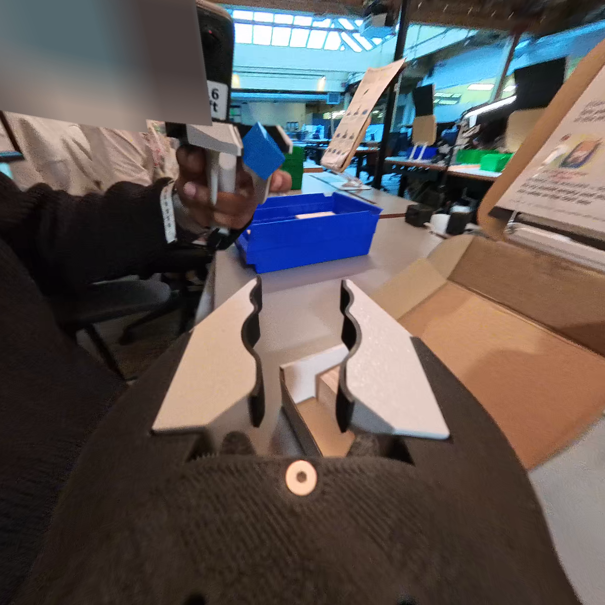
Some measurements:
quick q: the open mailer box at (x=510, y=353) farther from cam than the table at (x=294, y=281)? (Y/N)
N.
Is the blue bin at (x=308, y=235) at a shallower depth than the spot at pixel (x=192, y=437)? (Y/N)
N.
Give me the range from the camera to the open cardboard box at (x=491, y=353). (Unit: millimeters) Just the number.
211
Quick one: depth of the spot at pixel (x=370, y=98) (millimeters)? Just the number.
1098
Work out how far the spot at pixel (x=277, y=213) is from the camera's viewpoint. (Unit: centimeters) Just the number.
65.7
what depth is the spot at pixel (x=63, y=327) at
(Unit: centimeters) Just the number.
34.4
